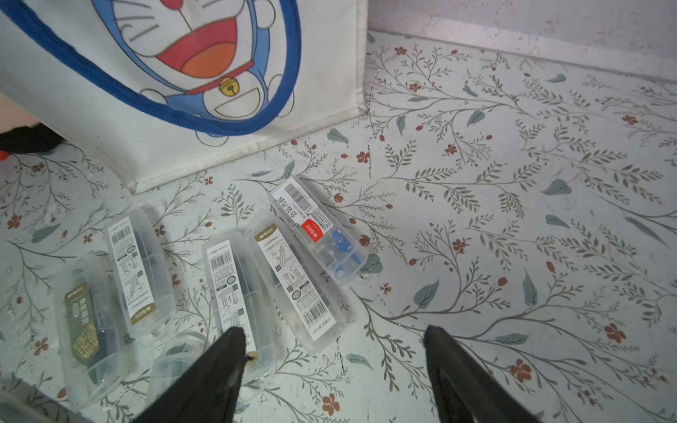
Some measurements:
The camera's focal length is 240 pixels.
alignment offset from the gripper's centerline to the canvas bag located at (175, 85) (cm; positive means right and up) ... [-15.1, 8.4]
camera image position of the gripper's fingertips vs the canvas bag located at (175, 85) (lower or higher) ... lower
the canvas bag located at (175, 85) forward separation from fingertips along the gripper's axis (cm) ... 17.9
